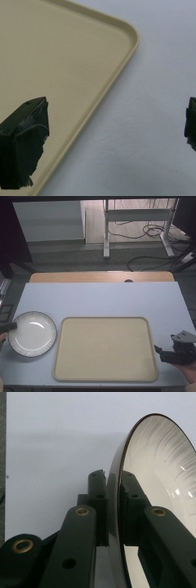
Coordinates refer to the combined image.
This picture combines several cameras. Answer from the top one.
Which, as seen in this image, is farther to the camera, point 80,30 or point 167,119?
point 80,30

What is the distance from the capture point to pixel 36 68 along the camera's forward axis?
200 millimetres

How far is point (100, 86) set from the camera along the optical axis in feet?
0.62

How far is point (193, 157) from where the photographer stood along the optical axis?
0.15 meters

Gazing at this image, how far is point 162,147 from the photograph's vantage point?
0.16 metres

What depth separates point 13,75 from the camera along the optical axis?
19.4 centimetres

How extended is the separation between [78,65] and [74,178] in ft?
0.38

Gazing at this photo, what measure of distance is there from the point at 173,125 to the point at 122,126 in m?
0.05

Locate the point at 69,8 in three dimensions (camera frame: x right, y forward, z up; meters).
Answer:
(-0.038, 0.249, 0.123)

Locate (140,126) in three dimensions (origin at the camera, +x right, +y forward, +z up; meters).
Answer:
(0.040, 0.169, -0.026)

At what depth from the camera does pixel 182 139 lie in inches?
6.43

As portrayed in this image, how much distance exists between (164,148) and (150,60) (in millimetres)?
102

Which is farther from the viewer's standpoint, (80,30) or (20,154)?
(80,30)

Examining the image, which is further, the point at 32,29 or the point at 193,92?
the point at 32,29

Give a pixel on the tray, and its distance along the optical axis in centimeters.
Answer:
[7,59], 20.5 centimeters

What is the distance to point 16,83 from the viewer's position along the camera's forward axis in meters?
0.19

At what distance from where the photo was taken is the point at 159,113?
0.579 ft

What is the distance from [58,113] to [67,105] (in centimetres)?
1.1
